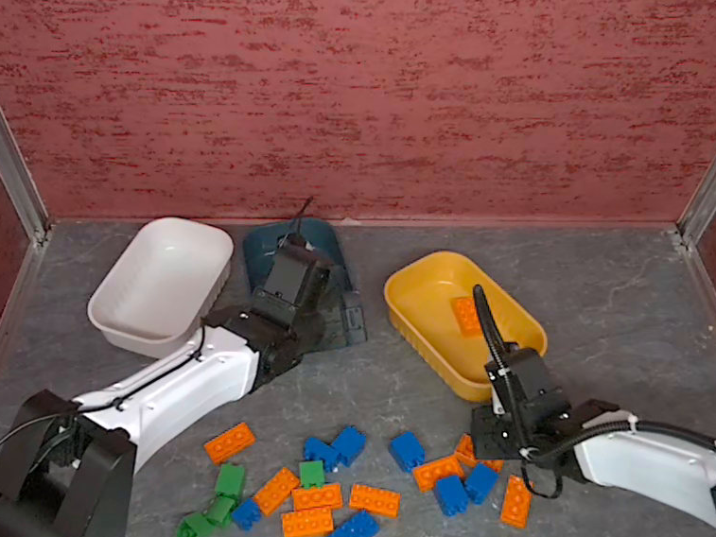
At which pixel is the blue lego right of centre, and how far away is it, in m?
(407, 447), 0.974 m
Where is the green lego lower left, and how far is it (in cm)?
(193, 528), 86.3 cm
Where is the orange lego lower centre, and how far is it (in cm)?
(296, 528), 87.3 cm
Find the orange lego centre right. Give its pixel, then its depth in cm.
(386, 504), 90.2 cm
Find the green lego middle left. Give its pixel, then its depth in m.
(216, 513), 0.891 m
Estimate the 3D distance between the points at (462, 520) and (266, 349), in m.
0.418
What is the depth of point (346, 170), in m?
1.174
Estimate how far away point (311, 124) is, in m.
1.095
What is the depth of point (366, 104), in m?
1.062
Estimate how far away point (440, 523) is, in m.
0.903
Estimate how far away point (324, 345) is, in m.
0.837
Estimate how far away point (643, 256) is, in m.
1.196
